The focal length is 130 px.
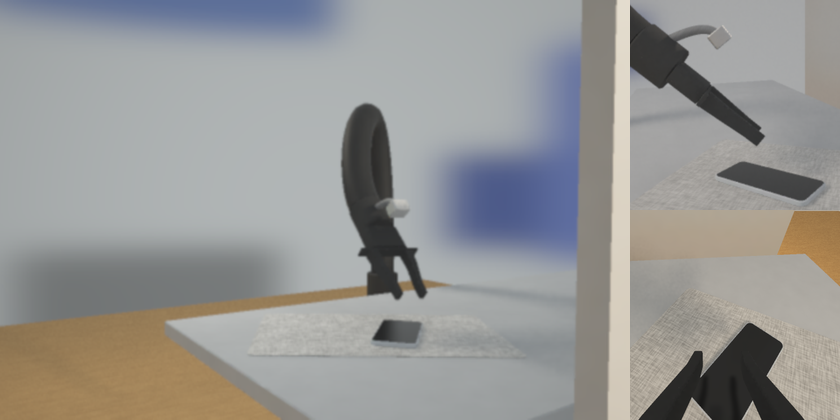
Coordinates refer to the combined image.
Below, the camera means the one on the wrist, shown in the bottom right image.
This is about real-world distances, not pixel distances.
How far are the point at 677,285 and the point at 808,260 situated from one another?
1.360ft

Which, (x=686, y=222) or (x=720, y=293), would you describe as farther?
(x=686, y=222)

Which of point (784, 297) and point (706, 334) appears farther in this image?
point (784, 297)

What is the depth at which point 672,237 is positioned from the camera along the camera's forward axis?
0.466 m

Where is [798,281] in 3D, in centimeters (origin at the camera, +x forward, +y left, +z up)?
(35.9, -16.9, 8.9)

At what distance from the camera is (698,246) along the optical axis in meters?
0.517

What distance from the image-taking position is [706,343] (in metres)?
0.216

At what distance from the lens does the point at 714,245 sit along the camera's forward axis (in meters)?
0.532

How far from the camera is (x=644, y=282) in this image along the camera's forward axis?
291 millimetres

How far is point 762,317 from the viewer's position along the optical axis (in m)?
0.267

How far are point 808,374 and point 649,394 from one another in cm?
23.6

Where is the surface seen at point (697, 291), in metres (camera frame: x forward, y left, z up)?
(0.291, 0.091, 0.056)

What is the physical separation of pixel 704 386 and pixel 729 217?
54.8cm

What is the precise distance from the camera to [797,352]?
0.750ft

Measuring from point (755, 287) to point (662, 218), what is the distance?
41.7 cm

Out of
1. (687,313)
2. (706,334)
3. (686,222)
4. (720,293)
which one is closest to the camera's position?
(706,334)

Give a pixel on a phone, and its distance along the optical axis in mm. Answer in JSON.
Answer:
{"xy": [726, 375], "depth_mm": 182}

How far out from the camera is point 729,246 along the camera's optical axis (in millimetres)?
552
